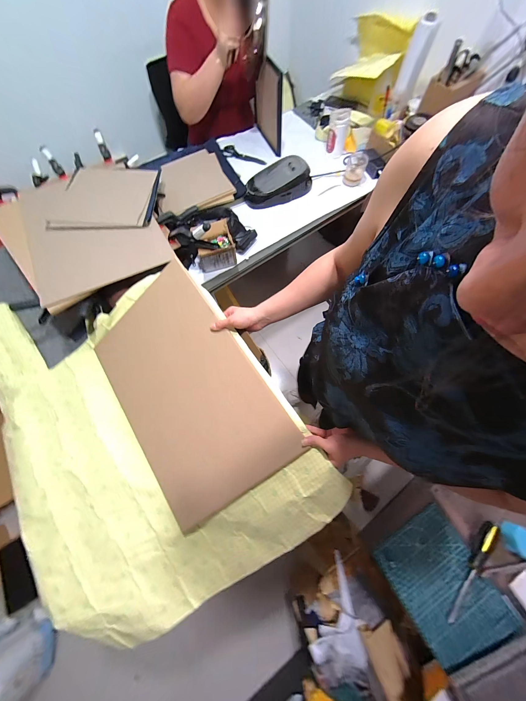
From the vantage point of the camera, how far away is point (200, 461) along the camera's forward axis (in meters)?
0.580

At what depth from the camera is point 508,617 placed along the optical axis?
1.802 ft

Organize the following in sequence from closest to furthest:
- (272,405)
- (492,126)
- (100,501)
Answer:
(492,126)
(272,405)
(100,501)

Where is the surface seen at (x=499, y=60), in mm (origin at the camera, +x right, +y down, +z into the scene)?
(834, -1022, 827)

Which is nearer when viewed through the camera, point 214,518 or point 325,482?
point 325,482

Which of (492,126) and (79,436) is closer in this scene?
(492,126)

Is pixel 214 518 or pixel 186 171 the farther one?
pixel 186 171

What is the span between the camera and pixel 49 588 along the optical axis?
1.898 feet

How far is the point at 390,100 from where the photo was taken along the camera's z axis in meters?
1.015

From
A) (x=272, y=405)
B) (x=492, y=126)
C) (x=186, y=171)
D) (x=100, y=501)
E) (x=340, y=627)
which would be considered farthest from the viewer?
(x=186, y=171)

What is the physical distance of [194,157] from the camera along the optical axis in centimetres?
103.5

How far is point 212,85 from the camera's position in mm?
1009

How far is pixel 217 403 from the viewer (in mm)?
621

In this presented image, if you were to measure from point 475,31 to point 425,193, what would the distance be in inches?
52.72

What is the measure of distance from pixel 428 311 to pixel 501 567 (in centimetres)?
81.4

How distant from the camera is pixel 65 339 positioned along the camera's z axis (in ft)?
2.690

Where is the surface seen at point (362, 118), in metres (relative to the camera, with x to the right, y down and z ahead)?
(0.486, -1.126, 1.142)

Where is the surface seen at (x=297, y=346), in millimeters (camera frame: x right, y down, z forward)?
(232, -27, 1554)

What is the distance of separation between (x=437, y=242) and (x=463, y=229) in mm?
18

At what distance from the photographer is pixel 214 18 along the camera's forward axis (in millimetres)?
932

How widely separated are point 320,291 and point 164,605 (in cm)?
84.8

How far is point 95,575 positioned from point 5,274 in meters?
1.078

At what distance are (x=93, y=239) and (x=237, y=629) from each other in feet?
5.994
